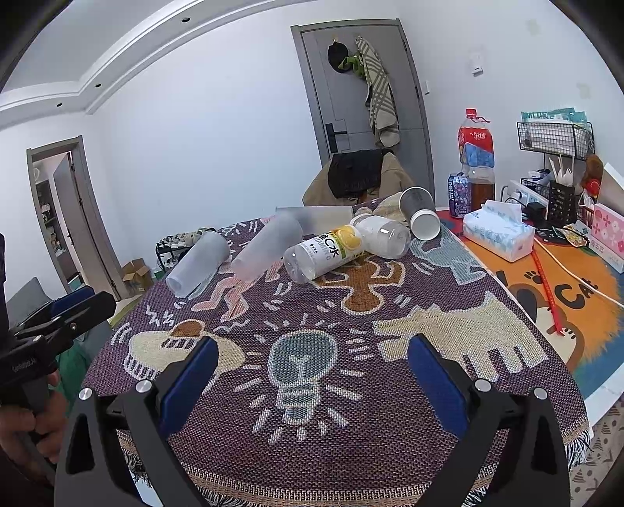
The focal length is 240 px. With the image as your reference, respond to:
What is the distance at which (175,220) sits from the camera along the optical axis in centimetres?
202.4

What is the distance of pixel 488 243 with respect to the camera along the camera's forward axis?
362 millimetres

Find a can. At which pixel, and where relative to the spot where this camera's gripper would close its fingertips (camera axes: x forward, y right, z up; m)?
[458,194], offset (0.369, 0.364, 0.217)

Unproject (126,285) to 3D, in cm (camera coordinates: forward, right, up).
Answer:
(226.1, -224.3, -22.4)

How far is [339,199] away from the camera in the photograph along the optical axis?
115.5cm

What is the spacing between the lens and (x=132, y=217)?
2017 millimetres

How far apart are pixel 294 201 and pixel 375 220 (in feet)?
5.175

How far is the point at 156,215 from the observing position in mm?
2000

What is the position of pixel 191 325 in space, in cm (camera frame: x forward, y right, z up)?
(34.1, -19.2, -9.3)

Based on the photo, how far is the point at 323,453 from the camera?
0.497 feet

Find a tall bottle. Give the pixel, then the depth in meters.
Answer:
[475,155], 0.456 meters

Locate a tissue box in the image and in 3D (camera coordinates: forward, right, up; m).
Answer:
[497, 230], at (0.334, 0.335, 0.066)

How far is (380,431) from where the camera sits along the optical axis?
0.523 feet

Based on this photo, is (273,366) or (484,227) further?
(484,227)

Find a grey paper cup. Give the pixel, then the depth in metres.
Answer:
(418,212), 0.430 metres

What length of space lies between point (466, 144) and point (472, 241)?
0.912ft

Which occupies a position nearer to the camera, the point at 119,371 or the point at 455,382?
the point at 455,382

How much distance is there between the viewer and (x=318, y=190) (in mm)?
1178

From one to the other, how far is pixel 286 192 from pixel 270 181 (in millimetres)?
158

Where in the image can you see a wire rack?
[553, 135]

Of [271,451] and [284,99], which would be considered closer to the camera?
[271,451]

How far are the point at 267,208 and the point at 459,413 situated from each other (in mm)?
2000
